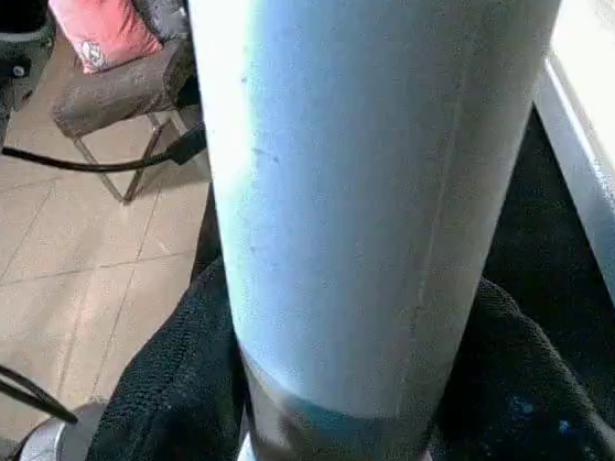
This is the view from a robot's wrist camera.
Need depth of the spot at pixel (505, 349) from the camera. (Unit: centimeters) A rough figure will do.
7 centimeters
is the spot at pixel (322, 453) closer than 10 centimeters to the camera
yes
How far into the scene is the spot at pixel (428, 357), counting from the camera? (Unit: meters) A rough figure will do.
0.07 meters
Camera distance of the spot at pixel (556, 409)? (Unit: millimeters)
62 millimeters
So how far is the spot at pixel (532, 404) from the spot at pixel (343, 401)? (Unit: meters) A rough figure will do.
0.03 meters
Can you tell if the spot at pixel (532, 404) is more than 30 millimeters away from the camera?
yes
